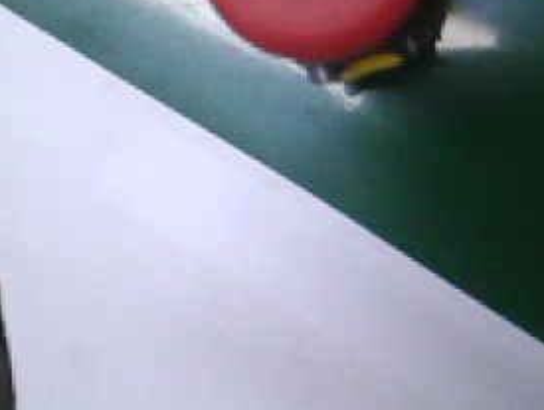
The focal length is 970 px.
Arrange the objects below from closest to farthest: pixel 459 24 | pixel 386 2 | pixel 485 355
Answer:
pixel 386 2 → pixel 459 24 → pixel 485 355

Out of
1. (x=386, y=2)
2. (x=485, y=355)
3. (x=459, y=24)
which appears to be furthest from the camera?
(x=485, y=355)

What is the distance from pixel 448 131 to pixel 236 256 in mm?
104

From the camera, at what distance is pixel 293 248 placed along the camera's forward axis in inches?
11.89

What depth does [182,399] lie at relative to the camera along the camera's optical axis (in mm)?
314

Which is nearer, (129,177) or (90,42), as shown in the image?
(90,42)

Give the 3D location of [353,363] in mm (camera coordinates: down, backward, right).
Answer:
(47, -303, 25)

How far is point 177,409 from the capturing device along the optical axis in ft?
1.032

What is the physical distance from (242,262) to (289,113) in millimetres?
89

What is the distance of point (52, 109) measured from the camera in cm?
30.8

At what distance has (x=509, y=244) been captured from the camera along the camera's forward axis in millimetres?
221

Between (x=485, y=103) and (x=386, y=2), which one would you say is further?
(x=485, y=103)

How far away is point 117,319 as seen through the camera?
31.5 cm

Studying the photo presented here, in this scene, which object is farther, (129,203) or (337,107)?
(129,203)

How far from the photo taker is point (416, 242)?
22.5cm

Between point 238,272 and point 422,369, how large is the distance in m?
0.062

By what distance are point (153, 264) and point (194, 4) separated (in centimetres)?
10.7

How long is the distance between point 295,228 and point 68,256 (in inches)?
2.87

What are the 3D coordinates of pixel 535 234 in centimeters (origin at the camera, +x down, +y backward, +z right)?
(0.7, -21.9, 5.9)

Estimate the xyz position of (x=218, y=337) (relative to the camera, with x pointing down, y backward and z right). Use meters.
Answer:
(0.040, -0.310, -0.016)

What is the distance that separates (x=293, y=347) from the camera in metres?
0.306

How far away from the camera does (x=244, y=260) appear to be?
0.305 meters

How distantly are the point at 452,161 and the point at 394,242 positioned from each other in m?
0.023
